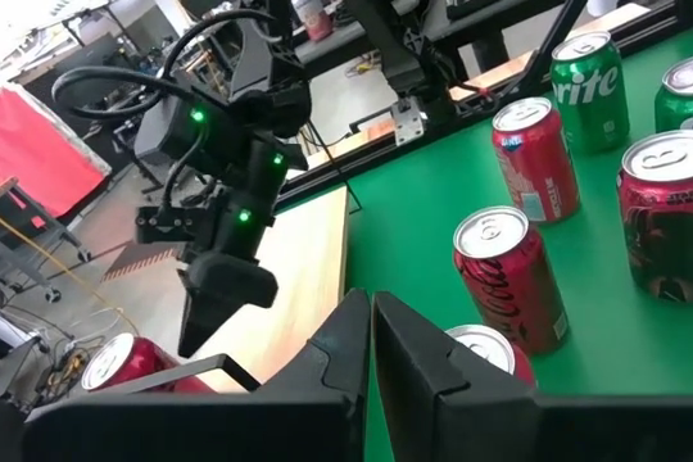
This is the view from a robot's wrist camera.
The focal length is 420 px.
Would a robot that believes the red Coca-Cola can @ x=130, y=358 is further left than the green Sprite can @ x=587, y=64 in this view be mistaken?

no

Cropping slivers off the image's upper edge, which object is lost sooner, the red cola can @ x=678, y=173 or the green Sprite can @ x=587, y=64?

the green Sprite can

Suppose the photo is turned upside down. Does the red Coca-Cola can @ x=130, y=358 end up nearer the bottom than the red cola can @ x=678, y=173?

no

Using clock directions with 12 straight ahead, is the red cola can @ x=678, y=173 nearer 3 o'clock or 9 o'clock for someone behind the camera facing the same way?

3 o'clock

Suppose I rotate this shot 90° clockwise to make it portrait. Will the red Coca-Cola can @ x=130, y=358 sit higher or lower in the frame than the green Sprite can @ x=587, y=64?

higher

